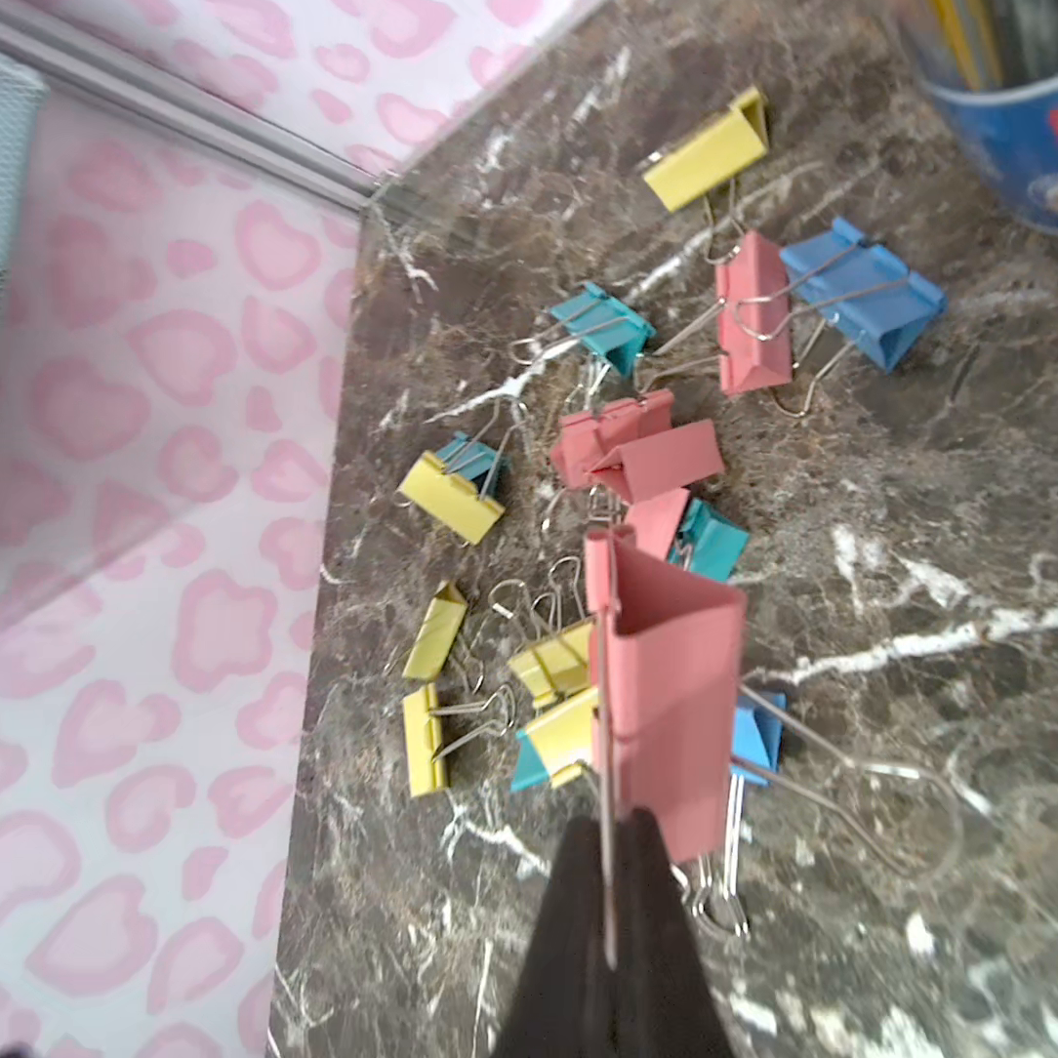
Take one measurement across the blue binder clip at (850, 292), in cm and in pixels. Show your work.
True size ≈ 5.3 cm
Edge pixels: (785, 247), (916, 338)
Size in pixels = √((916 − 785)² + (338 − 247)²) = 160 px
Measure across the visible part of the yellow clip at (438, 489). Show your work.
True size ≈ 5.1 cm
Edge pixels: (411, 468), (490, 528)
Size in pixels = √((490 − 411)² + (528 − 468)²) = 99 px
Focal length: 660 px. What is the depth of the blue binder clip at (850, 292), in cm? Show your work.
Depth = focal length × true size ÷ size in pixels = 660 × 5.3 ÷ 160 = 21.9 cm
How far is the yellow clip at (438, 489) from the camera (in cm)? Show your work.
Depth = focal length × true size ÷ size in pixels = 660 × 5.1 ÷ 99 = 34.0 cm
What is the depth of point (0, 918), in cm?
43.9
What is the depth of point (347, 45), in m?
0.461
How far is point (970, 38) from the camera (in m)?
0.124
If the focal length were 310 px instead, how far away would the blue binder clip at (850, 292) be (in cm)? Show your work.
Depth = focal length × true size ÷ size in pixels = 310 × 5.3 ÷ 160 = 10.3 cm
